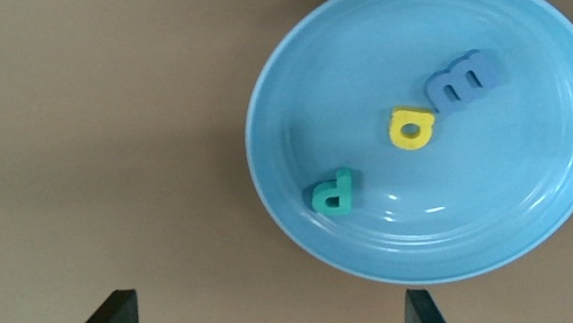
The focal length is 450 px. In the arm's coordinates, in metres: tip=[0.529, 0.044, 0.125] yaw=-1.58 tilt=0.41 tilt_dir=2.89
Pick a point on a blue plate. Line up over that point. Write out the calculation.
Blue plate: at (450, 210)
Where the gripper would land: (305, 136)
Offset right in the image ≈ 0.092 m
Offset up in the image ≈ -0.051 m
Image right, in the arm's axes = (cos(yaw), sin(yaw)) = (cos(-1.58), sin(-1.58)) = (-0.009, -1.000)
Image up, in the arm's axes = (-sin(yaw), cos(yaw)) = (1.000, -0.009)
Move = offset right · image right + offset up · image up = 0.092 · (-0.009, -1.000) + (-0.051) · (1.000, -0.009) = (-0.052, -0.092) m
New position = tip + move = (0.529, 0.044) + (-0.052, -0.092) = (0.477, -0.048) m
Distance to move = √((-0.052)² + (-0.092)²) = 0.106 m
Lined up before moving (within 0.02 m)? 0.106 ≥ 0.02, so no
